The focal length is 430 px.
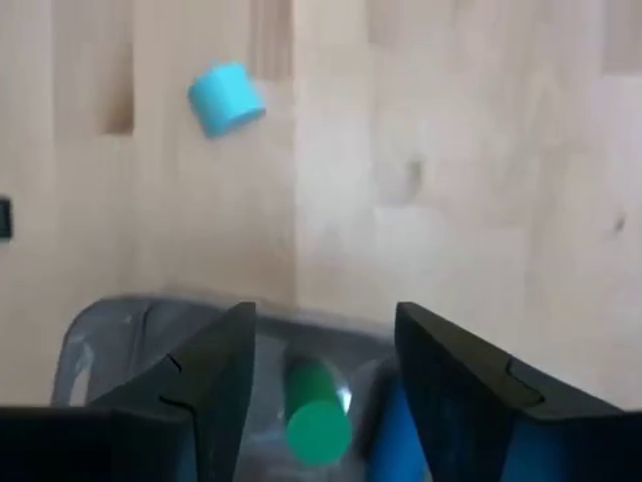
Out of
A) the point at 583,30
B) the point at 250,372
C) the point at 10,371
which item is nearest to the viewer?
the point at 250,372

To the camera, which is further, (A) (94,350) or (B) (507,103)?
(B) (507,103)

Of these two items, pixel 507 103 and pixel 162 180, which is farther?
pixel 507 103

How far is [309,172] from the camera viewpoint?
25.6cm

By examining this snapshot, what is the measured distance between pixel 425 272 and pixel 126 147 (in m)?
0.19

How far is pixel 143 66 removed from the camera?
243mm

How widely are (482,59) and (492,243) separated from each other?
0.11 m

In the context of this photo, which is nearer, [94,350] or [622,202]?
[94,350]

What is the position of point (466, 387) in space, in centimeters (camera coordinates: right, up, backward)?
(2.3, -2.4, -7.2)

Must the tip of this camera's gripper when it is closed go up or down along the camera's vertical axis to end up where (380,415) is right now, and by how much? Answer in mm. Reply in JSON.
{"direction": "down", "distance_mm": 86}

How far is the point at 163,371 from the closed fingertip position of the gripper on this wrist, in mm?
50

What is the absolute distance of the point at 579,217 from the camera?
0.28m

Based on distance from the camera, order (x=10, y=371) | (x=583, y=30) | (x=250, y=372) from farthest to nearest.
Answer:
(x=583, y=30) → (x=10, y=371) → (x=250, y=372)

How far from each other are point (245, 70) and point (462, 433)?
0.23 m

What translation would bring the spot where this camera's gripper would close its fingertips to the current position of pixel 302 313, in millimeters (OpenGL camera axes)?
(-12, -24, -148)

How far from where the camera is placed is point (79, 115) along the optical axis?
24.0cm

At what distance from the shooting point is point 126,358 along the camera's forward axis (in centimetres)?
24.6

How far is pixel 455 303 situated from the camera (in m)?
0.27

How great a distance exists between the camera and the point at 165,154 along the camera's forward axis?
0.25 m

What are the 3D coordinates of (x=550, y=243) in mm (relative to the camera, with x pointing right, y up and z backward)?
(139, -1, -275)

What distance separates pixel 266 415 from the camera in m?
0.26

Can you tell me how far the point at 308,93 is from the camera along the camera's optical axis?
0.837ft

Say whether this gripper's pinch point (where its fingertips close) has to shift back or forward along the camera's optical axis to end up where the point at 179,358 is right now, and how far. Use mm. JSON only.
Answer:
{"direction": "back", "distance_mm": 38}

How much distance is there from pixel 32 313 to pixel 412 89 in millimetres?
261

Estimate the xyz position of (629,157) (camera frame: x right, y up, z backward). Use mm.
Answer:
(187, 51, -280)

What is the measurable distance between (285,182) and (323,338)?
0.10m

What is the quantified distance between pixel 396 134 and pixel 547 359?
16.6 cm
